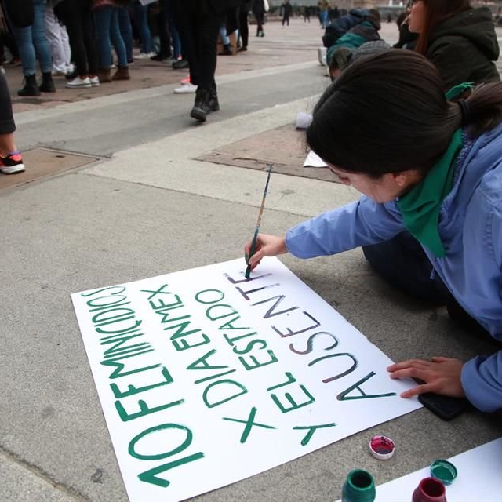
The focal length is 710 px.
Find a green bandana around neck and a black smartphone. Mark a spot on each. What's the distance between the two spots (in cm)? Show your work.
Green bandana around neck: pixel (431, 199), depth ≈ 116.8 cm
Black smartphone: pixel (442, 403), depth ≈ 124.0 cm
Offset in the image plane ≈ 35.3 cm
Depth offset = 124.0 - 116.8 = 7.2 cm
Straight-line distance = √(offset in the image plane² + depth offset²) = √(35.3² + 7.2²) = 36.0 cm
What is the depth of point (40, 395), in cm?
127.4
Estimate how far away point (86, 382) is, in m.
1.308
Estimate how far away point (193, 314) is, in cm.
150.0
